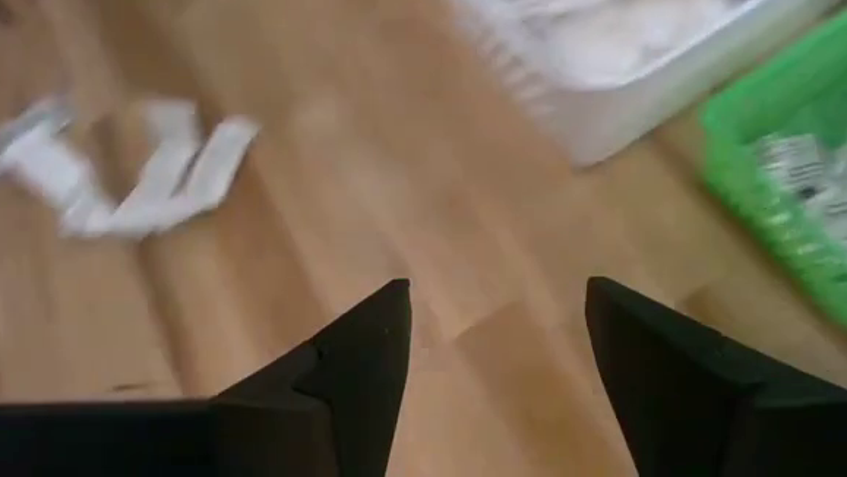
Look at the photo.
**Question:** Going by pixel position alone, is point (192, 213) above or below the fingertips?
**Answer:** above

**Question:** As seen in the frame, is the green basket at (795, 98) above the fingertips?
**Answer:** yes

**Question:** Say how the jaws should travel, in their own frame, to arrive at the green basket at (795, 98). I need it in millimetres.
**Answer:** 138 millimeters right, 30 millimeters up and 120 millimeters forward

